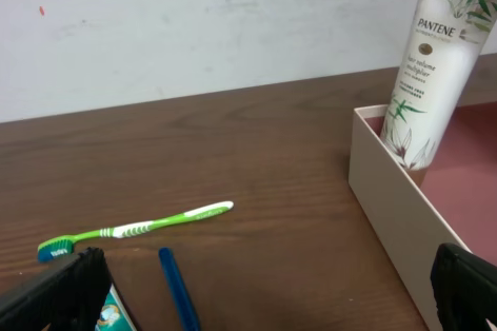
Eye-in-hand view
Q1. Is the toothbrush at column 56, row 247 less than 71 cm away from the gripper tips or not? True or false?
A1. true

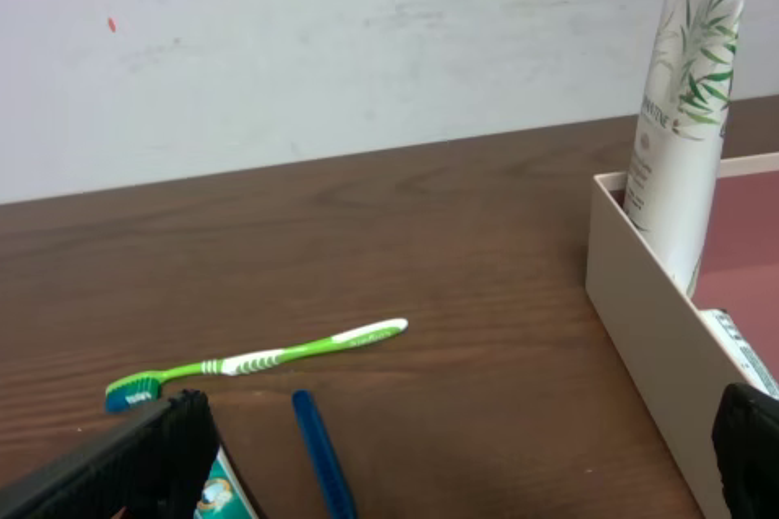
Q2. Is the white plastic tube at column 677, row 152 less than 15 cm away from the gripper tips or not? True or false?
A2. false

